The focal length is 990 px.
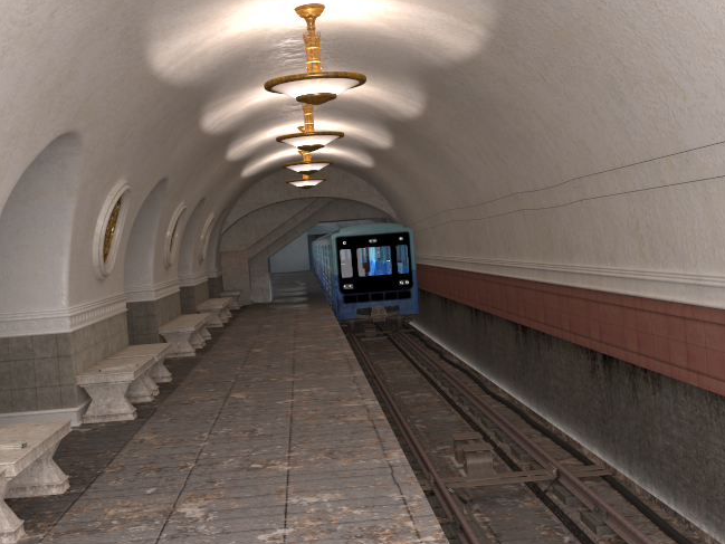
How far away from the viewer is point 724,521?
8121 mm

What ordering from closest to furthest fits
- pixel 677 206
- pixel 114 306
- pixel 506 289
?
1. pixel 677 206
2. pixel 114 306
3. pixel 506 289

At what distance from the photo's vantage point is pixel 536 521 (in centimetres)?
970

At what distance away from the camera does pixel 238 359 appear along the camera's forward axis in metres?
15.4

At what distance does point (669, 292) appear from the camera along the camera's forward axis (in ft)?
28.1

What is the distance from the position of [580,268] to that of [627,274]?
1558 mm

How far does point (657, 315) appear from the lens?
8955mm

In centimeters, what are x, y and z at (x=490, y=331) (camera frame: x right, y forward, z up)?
(226, 1756, -104)

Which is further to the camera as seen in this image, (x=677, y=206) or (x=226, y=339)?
(x=226, y=339)

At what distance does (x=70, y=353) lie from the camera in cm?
1022

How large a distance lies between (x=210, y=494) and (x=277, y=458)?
109 centimetres

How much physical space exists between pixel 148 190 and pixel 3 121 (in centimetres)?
692

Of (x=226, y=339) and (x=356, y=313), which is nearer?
(x=226, y=339)

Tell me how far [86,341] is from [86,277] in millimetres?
722

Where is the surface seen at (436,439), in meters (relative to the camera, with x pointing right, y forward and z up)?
(1.02, 13.87, -2.33)

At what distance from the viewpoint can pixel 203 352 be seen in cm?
1685

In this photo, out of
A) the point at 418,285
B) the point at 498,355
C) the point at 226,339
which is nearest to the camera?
the point at 498,355

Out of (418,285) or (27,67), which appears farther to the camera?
(418,285)

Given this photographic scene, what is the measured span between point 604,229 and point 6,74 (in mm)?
6116

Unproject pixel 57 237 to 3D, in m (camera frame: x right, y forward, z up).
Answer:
(-3.13, 10.10, 0.36)

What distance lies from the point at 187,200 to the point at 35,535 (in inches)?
493

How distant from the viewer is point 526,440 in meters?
11.8

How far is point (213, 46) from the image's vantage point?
1008 centimetres
